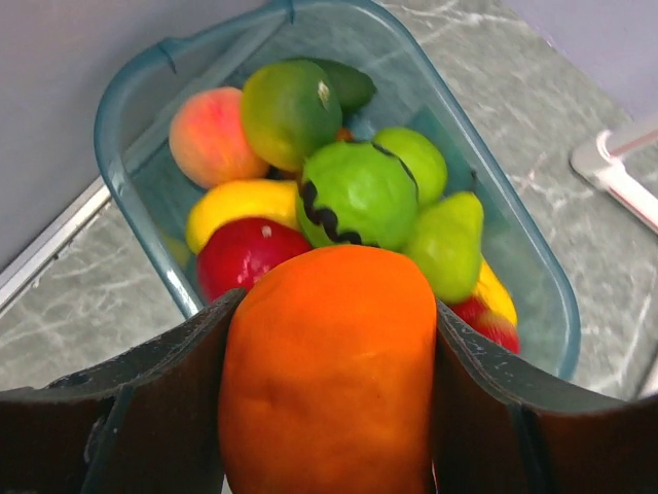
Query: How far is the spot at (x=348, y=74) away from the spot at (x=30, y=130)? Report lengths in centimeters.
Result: 22.7 cm
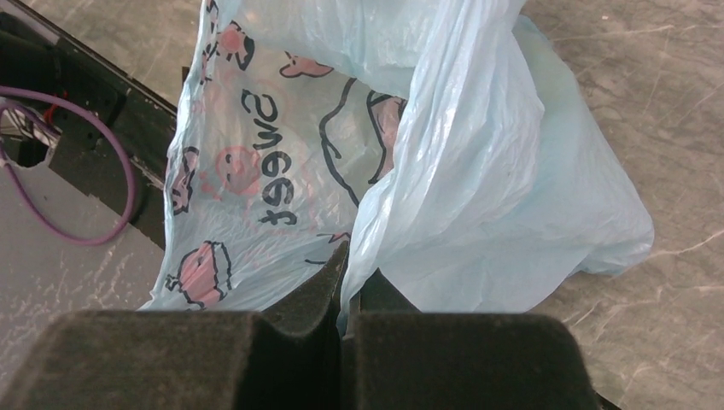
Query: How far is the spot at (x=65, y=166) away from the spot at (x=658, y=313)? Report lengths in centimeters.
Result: 57.8 cm
